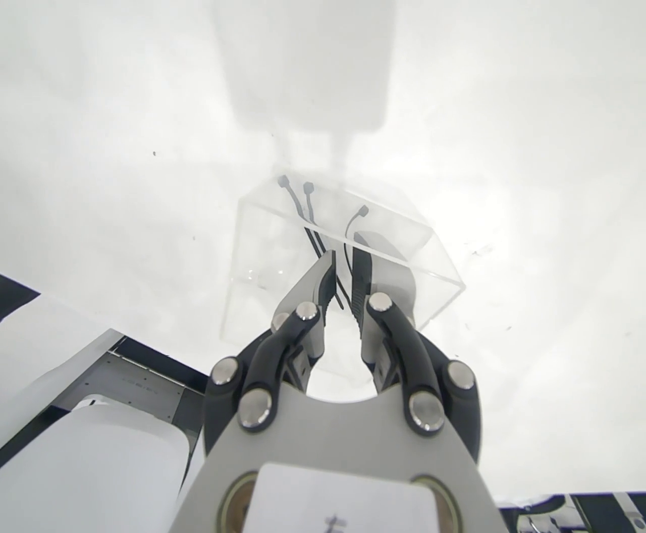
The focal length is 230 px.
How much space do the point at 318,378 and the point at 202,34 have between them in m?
0.256

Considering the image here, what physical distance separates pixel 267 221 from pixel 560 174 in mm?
146

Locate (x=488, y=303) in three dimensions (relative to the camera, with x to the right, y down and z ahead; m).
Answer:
(0.097, 0.036, 0.149)

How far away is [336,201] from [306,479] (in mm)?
103

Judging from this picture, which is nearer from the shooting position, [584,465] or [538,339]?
[538,339]

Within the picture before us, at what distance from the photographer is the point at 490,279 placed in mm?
138

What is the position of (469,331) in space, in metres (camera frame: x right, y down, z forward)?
(0.094, 0.061, 0.166)

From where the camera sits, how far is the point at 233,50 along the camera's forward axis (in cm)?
8.9

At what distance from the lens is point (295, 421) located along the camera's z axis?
0.185ft

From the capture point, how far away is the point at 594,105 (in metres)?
0.087

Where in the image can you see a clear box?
(438, 262)

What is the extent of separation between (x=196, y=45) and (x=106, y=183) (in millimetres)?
95

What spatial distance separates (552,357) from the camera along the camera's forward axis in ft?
0.563

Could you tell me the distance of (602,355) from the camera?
16.5 centimetres

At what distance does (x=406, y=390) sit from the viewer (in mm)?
62

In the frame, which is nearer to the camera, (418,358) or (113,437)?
(418,358)

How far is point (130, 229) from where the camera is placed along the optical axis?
144 millimetres

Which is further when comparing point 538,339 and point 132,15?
point 538,339
